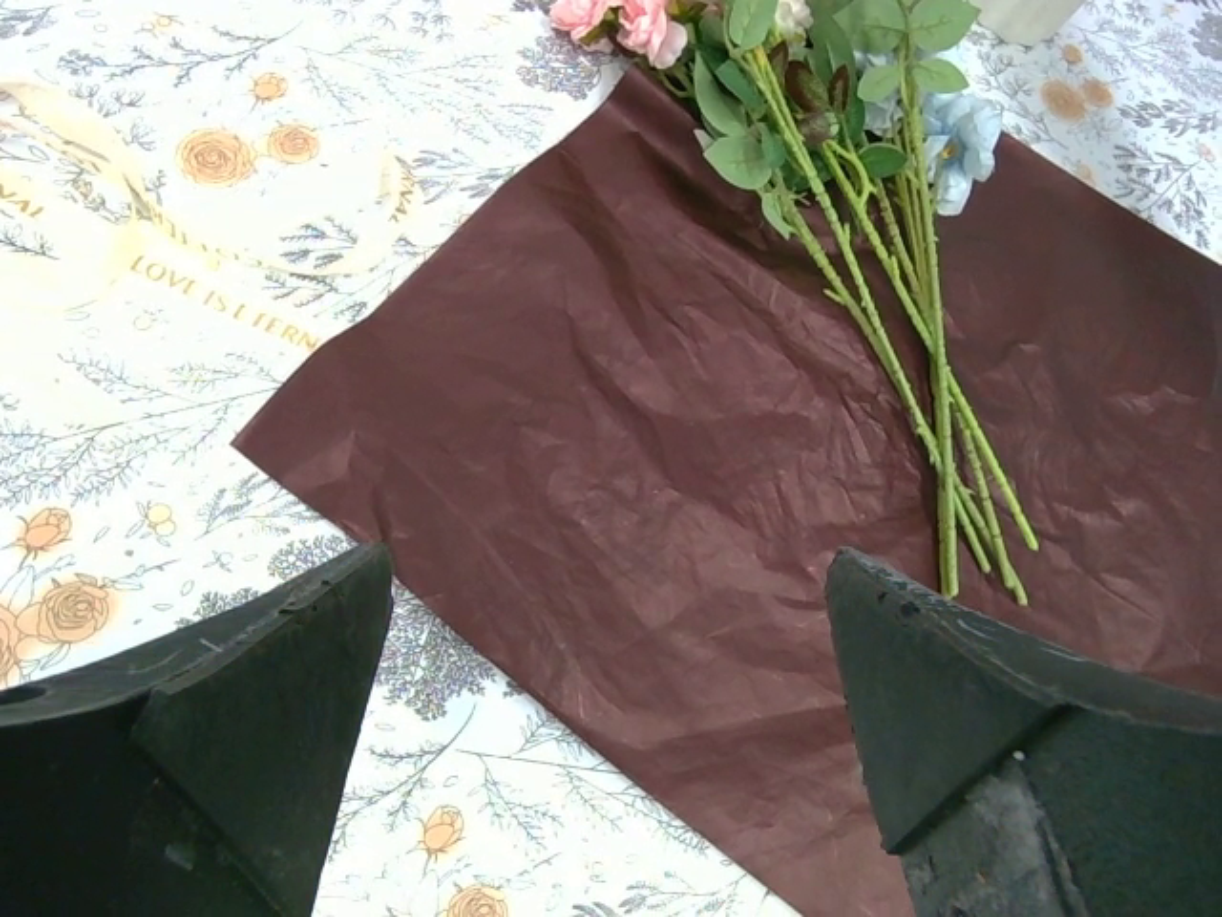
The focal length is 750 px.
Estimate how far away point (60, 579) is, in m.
0.321
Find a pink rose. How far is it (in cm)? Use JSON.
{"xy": [646, 29], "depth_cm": 43.0}
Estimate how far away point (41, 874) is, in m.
0.063
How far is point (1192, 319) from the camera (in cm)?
52.5
